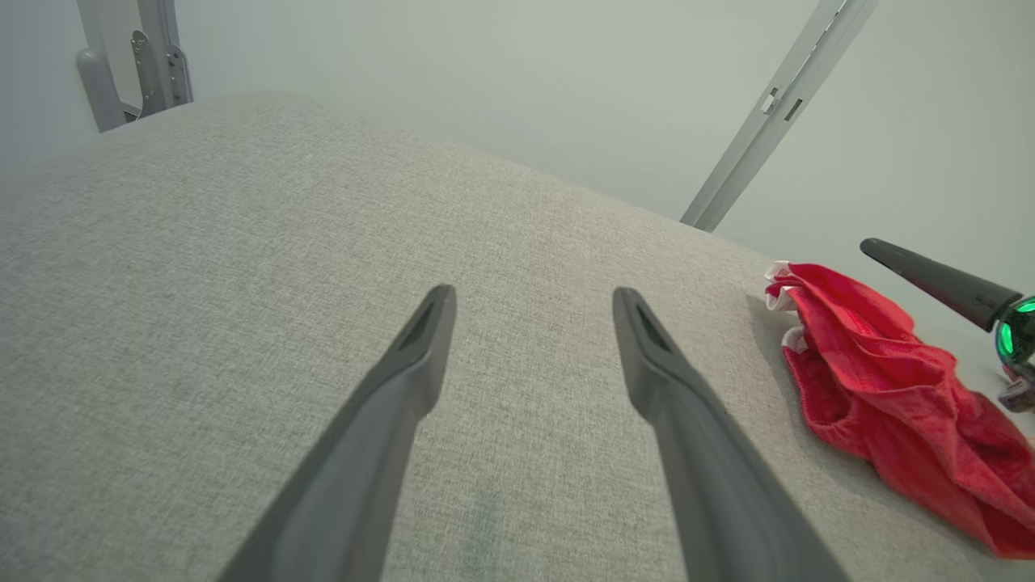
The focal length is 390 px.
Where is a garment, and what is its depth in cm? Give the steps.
Location: (881, 380)
Edge pixels: (869, 462), (947, 351)
Apparent span = √((947 − 869)² + (462 − 351)²) = 136 px
Physical span ≈ 7.5 cm
Distance from the camera = focal length × physical span ÷ apparent span = 390 × 7.5 ÷ 136 = 21.5 cm
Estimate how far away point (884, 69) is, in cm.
55.7
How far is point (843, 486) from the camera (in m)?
0.21
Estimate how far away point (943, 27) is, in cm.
51.3
